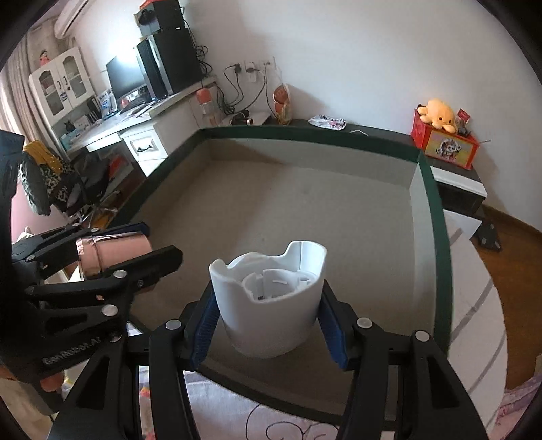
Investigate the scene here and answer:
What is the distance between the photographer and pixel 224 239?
193 mm

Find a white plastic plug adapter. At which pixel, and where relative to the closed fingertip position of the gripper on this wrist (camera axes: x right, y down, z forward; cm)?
(271, 304), offset (0.1, -1.0, -5.6)

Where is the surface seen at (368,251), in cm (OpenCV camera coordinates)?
(8.5, 1.6, 15.9)

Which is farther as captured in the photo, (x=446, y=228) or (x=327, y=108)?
(x=327, y=108)

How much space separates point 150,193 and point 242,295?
7.44 inches

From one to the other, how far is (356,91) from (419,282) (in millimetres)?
1039

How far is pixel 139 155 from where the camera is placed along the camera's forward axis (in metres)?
0.893

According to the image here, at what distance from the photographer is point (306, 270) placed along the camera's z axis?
10.2 cm

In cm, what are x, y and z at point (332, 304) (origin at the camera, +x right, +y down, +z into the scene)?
(3.0, 3.3, 8.7)

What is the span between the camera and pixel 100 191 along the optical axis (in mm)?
1256

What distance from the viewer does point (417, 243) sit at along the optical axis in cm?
14.5

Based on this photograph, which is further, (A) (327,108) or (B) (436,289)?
(A) (327,108)

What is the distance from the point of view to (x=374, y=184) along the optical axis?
0.203 m

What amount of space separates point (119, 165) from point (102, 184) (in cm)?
65.1

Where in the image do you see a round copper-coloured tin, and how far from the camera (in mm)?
(114, 252), 111 mm

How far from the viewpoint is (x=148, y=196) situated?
0.663ft

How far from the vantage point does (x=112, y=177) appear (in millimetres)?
1669

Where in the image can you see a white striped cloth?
(474, 304)

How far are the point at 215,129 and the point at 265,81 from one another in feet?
3.081

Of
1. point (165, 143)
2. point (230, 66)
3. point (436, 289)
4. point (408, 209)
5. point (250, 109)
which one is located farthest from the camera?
point (250, 109)

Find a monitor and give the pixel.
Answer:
(124, 78)
